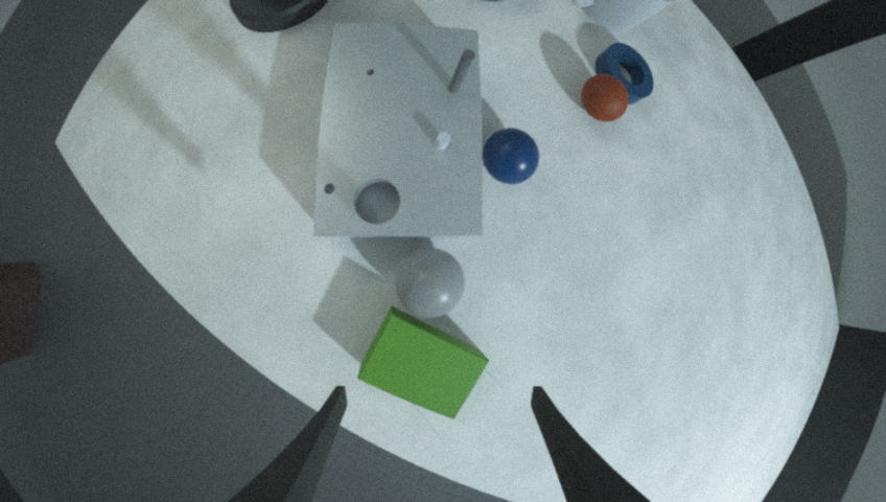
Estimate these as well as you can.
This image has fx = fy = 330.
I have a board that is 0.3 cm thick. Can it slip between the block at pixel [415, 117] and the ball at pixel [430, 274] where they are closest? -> yes
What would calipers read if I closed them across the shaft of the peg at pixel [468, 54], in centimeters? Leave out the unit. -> 0.6
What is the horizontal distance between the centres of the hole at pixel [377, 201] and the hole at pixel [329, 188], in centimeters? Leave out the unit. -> 2.7
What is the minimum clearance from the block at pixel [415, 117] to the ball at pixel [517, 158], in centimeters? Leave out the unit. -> 0.8
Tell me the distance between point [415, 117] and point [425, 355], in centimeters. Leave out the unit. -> 14.0
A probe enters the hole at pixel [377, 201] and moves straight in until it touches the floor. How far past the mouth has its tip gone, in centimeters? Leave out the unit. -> 2.2
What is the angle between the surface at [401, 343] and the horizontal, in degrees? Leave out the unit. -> 0
